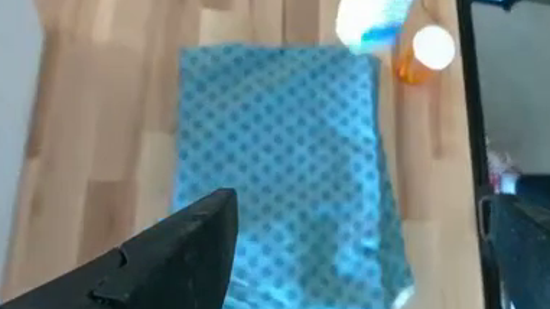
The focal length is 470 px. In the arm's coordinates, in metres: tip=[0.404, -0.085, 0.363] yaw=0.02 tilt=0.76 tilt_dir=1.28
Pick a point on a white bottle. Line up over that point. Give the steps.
White bottle: pixel (376, 3)
Spot straight below the gripper: (236, 289)
Error right in the picture ≈ 0.079 m
Error up in the picture ≈ 0.205 m
Picture right, in the arm's axes = (cos(yaw), sin(yaw)) = (cos(0.02), sin(0.02)) = (1.000, 0.020)
Picture up, in the arm's axes = (-sin(yaw), cos(yaw)) = (-0.020, 1.000)
Move = error right · picture right + error up · picture up = 0.079 · (1.000, 0.020) + 0.205 · (-0.020, 1.000) = (0.075, 0.207) m
Goal = tip + move = (0.404, -0.085) + (0.075, 0.207) = (0.479, 0.122) m
Distance to move = √(0.075² + 0.207²) = 0.220 m
Lined up to begin with (within 0.02 m)? 0.220 ≥ 0.02, so no
